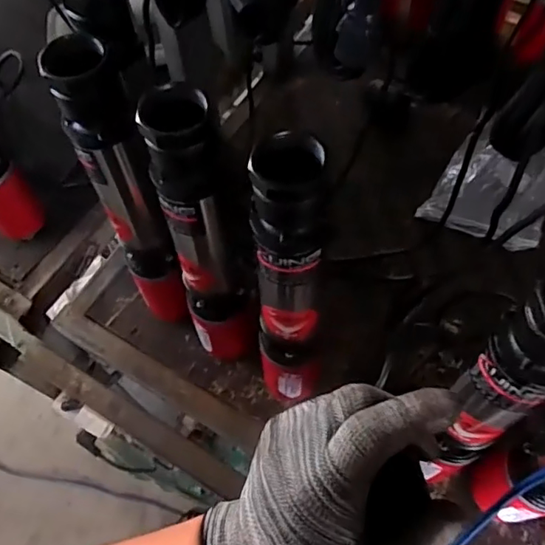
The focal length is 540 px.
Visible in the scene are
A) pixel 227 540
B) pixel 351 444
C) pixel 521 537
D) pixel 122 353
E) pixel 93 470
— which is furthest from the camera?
pixel 93 470

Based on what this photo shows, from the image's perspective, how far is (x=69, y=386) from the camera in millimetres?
748

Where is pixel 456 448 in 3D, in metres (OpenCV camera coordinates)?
(0.186, 0.178, 0.544)

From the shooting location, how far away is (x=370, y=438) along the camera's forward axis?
0.805 ft

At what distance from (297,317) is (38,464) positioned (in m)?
1.235

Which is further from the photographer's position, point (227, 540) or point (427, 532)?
point (227, 540)

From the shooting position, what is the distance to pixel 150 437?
2.379 feet

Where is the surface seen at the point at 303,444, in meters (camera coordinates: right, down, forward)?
(0.016, 0.087, 0.270)

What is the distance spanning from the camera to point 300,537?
0.259 m

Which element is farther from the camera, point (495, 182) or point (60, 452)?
point (60, 452)

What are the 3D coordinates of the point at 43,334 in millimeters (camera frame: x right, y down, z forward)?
(-367, 99, 859)

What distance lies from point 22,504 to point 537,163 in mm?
1438

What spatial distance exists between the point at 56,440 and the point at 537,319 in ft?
4.745

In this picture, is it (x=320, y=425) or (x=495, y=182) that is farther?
(x=495, y=182)

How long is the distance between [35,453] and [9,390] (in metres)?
0.197

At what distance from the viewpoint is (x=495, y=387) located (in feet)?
1.267

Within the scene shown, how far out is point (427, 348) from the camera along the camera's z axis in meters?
0.756

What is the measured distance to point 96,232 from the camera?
2.926ft

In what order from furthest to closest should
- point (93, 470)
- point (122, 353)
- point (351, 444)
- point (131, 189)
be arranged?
point (93, 470)
point (122, 353)
point (131, 189)
point (351, 444)

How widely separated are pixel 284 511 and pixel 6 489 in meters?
1.435

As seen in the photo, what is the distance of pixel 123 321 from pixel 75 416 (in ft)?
0.654

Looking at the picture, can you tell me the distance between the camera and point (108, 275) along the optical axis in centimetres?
82.7

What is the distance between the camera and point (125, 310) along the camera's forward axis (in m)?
0.802
